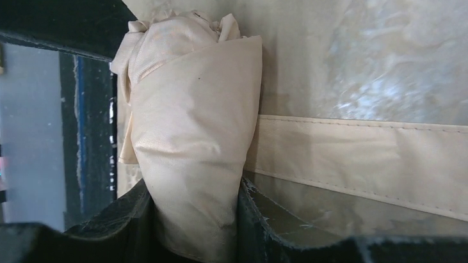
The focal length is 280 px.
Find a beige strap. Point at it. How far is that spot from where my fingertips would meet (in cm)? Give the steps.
Where the fingertips would meet: pixel (198, 191), depth ~ 14.8 cm
Beige strap: pixel (393, 163), depth ~ 9.8 cm
Forward = object depth - fingertip depth = 9.8 - 14.8 = -5.0 cm
Right of the fingertips ~ 7.0 cm
Down from the fingertips ~ -1.9 cm
Distance = sqrt(forward**2 + right**2 + down**2) = sqrt((-5.0)**2 + 7.0**2 + (-1.9)**2) = 8.8 cm
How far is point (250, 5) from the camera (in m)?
0.13
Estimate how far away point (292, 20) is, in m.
0.12
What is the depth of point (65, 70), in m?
0.30
